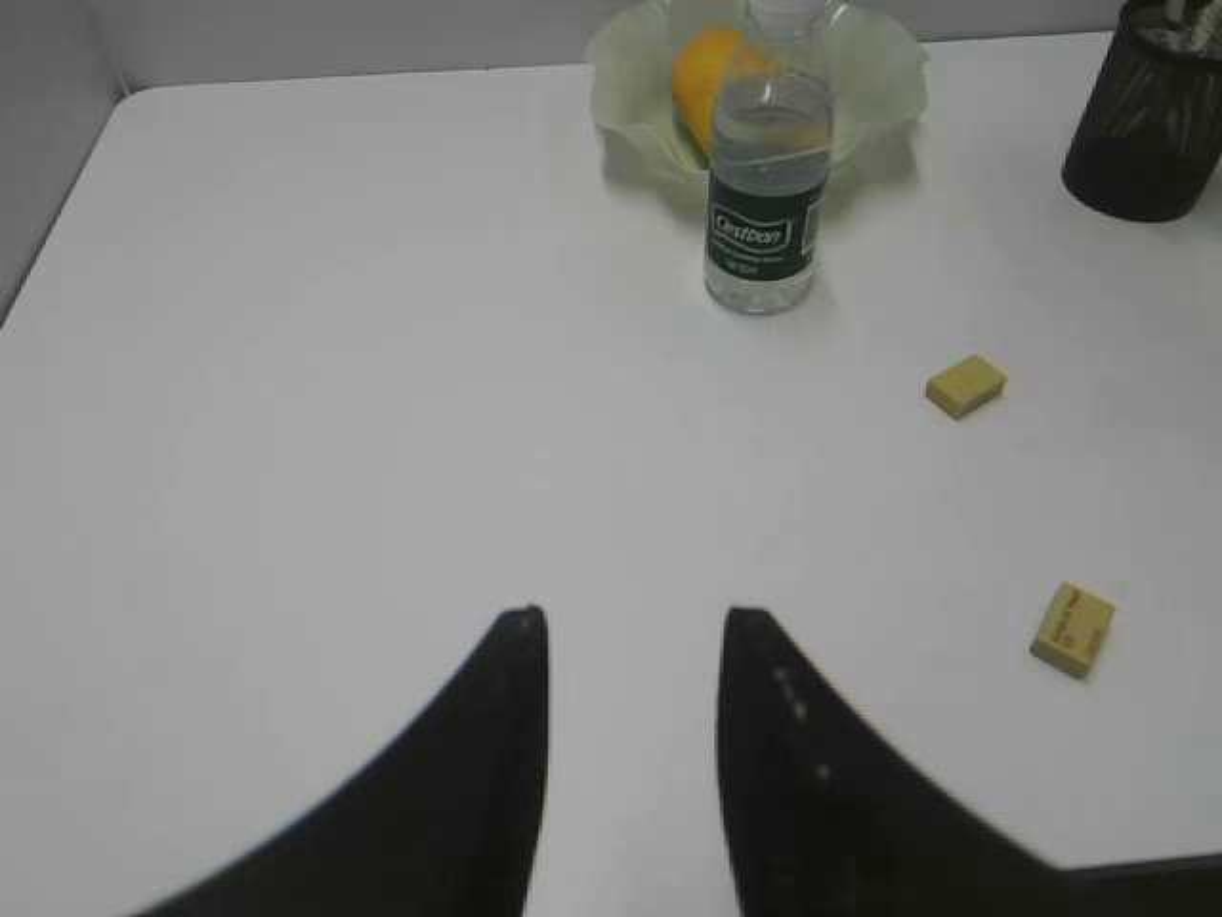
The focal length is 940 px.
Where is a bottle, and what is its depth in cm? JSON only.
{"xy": [774, 104], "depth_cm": 42.5}
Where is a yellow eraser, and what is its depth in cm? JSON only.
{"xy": [1075, 625], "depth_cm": 36.6}
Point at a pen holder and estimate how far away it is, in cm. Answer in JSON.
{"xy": [1148, 142], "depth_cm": 52.3}
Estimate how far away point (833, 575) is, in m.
0.40
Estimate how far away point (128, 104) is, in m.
0.66
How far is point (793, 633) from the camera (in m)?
0.38
